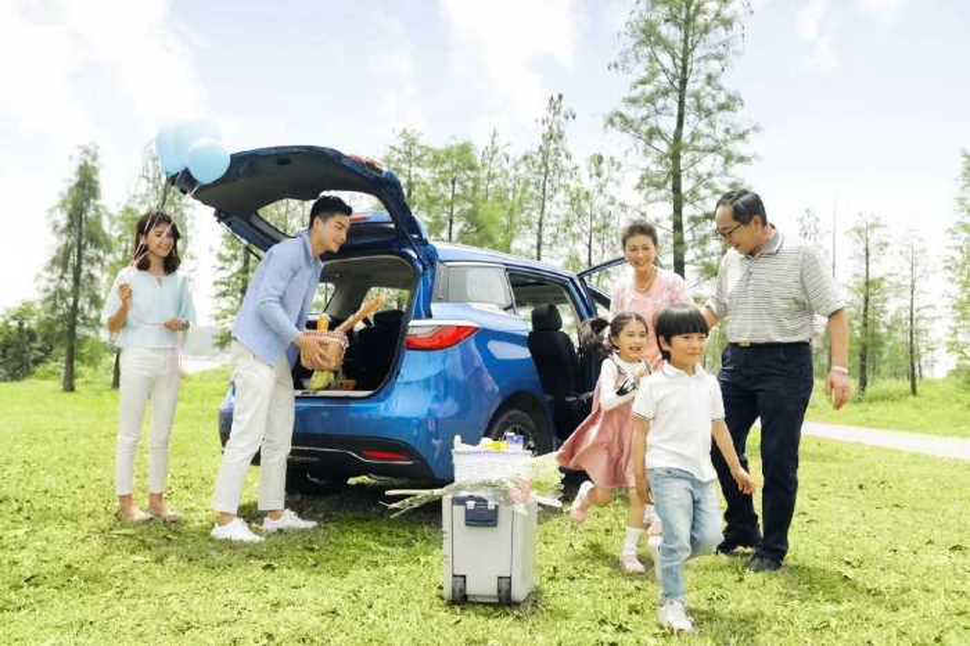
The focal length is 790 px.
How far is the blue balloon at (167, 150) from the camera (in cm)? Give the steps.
Edges: (167, 124), (171, 176)
Real size ~ 31.1 cm
Size in pixels = sqrt((171 - 167)**2 + (176 - 124)**2) = 52 px
Depth = focal length * real size / size in pixels = 790 * 31.1 / 52 = 472.5 cm
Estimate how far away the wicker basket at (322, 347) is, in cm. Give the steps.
Edges: (298, 347), (345, 347)
Real size ~ 26.4 cm
Size in pixels = 345 - 298 = 47 px
Depth = focal length * real size / size in pixels = 790 * 26.4 / 47 = 443.7 cm
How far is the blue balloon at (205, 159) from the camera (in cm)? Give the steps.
Edges: (208, 138), (208, 184)
Real size ~ 25.9 cm
Size in pixels = 184 - 138 = 46 px
Depth = focal length * real size / size in pixels = 790 * 25.9 / 46 = 444.8 cm
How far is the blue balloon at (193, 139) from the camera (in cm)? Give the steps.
Edges: (187, 119), (187, 166)
Real size ~ 27.4 cm
Size in pixels = 166 - 119 = 47 px
Depth = focal length * real size / size in pixels = 790 * 27.4 / 47 = 460.6 cm
